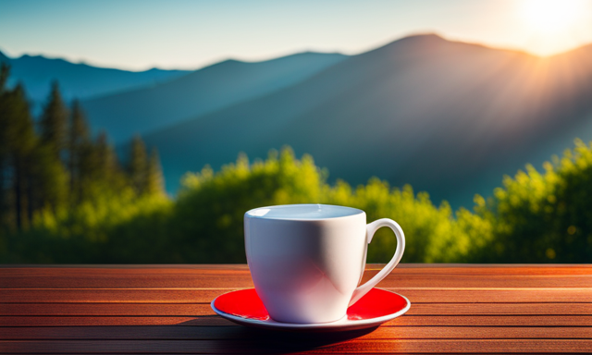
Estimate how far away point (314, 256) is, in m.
0.600
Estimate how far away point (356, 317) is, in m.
0.669
